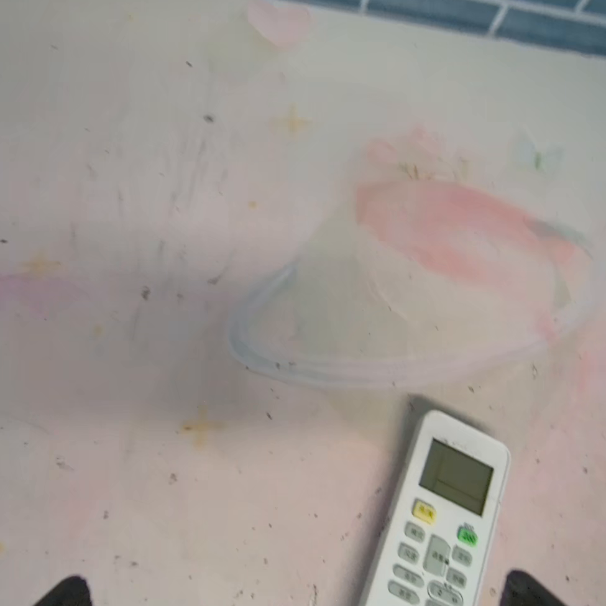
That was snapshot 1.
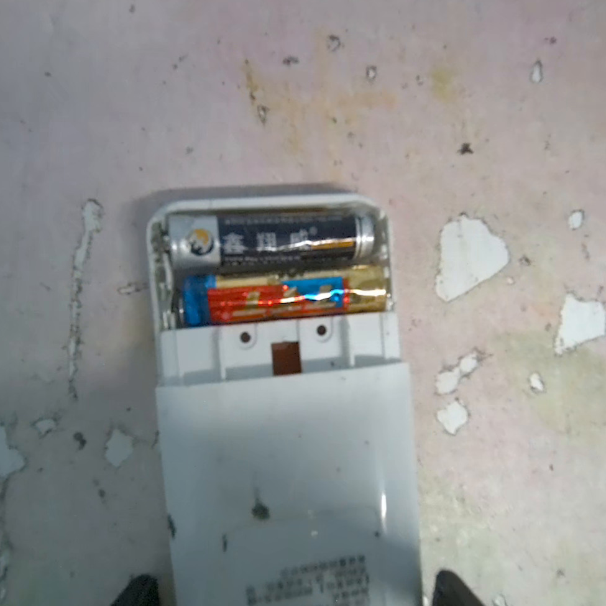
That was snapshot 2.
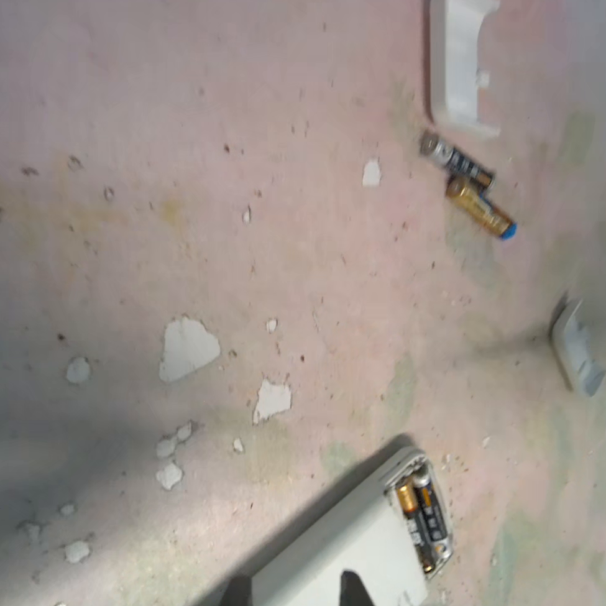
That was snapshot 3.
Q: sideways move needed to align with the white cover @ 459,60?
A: 3.1 inches right
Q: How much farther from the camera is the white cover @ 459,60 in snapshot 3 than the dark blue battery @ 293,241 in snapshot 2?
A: 4.0 inches
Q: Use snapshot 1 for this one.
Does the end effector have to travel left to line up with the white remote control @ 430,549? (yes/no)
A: no
